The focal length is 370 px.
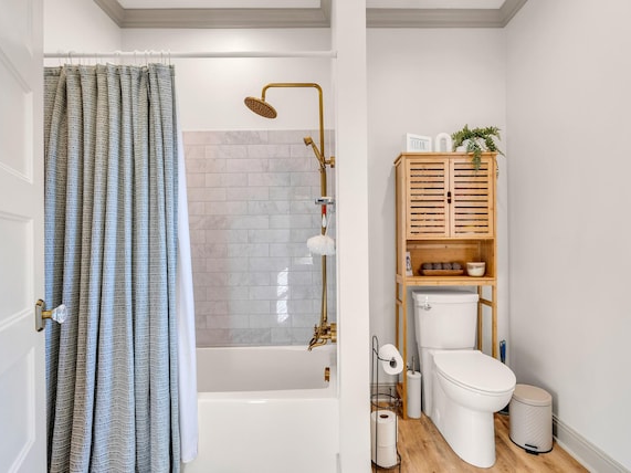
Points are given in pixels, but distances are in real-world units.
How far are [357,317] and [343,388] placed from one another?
32cm

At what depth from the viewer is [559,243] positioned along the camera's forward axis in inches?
81.3

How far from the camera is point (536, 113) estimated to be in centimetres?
229

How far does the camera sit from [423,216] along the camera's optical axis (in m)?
2.36

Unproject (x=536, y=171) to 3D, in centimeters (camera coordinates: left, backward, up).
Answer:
(-138, -229, 40)

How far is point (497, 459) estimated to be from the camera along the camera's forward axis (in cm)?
190

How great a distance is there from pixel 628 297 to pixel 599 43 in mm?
1220

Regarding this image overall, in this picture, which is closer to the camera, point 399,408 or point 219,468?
point 219,468

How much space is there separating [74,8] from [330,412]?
8.45 feet

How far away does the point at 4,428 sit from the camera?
31.1 inches

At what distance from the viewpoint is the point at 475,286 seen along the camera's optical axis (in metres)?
2.65

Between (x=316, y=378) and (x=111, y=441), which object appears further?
(x=316, y=378)

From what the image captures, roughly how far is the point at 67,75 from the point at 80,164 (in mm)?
363

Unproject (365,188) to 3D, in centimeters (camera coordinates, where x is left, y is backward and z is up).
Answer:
(-22, -164, 21)

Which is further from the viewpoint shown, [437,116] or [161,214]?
[437,116]

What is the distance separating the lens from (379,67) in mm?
2635

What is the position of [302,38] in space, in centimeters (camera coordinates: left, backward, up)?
(9, -264, 141)

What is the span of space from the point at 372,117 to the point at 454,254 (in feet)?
3.71

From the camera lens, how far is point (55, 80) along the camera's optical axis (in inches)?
60.9

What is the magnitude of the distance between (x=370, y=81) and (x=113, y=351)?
2.28 m

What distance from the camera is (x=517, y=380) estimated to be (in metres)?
2.49
